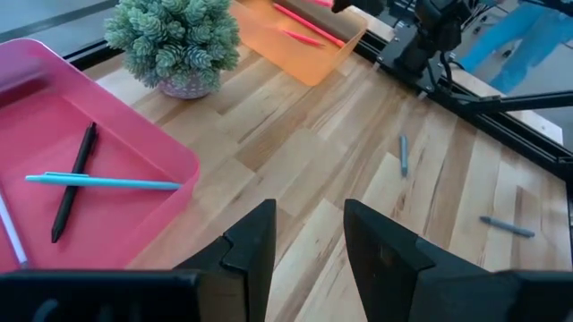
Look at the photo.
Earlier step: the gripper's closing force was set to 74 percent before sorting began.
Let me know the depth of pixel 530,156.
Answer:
54.8 centimetres.
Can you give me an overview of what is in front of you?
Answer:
I'm over a wooden tabletop with a pink container on the left holding several pen-like sticks, and an orange container further back with pink-red sticks in it. A small potted succulent-like plant sits between the containers, and two thin grey-blue sticks lie loose on the right side of the table. Black robotic equipment is mounted along the far edge.
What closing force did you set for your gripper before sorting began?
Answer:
I set the closing force to 74 percent.
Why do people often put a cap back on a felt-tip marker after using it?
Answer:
The cap keeps the ink in the tip from drying out.
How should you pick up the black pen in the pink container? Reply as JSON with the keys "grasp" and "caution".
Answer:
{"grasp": "close the fingers gently across the pen's narrow body", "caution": "avoid hitting the container wall or snagging the light-blue stick crossing it"}
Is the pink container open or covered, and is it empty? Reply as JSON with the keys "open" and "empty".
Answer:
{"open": true, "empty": false}
